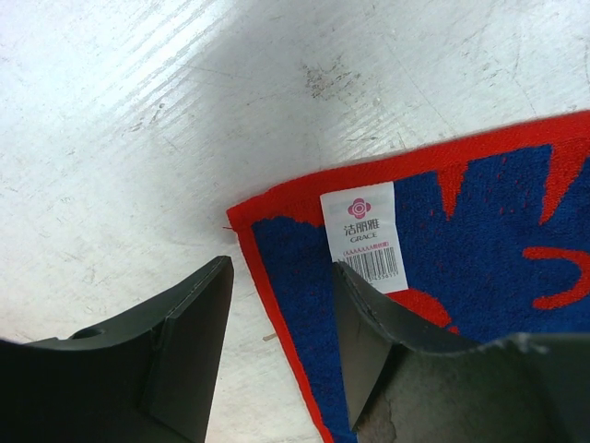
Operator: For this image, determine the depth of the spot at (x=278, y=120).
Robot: 13.3 centimeters.
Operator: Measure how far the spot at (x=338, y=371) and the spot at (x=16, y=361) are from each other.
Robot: 19.1 centimeters.
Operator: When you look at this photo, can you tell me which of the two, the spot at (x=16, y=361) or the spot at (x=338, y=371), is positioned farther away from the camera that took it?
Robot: The spot at (x=338, y=371).
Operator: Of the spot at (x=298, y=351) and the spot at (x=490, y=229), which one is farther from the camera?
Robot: The spot at (x=298, y=351).
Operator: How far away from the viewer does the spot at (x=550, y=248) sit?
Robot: 16.7 centimeters.
